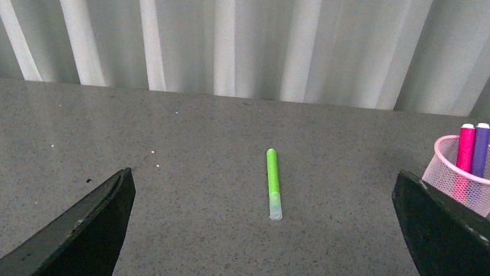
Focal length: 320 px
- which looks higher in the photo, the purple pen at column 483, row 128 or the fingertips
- In the photo, the purple pen at column 483, row 128 appears higher than the fingertips.
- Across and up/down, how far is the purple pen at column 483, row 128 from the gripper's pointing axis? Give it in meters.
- The gripper should go 0.314 m right and 0.149 m down.
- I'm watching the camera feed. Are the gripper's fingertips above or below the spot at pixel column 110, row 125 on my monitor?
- In the shot, the gripper's fingertips are below the spot at pixel column 110, row 125.
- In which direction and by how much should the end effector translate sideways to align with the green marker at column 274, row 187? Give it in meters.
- Looks like 0.052 m right.
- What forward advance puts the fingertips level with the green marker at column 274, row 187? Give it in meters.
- Estimated 0.266 m.
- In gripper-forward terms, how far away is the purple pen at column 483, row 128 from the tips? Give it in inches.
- About 10.5 in along the axis.
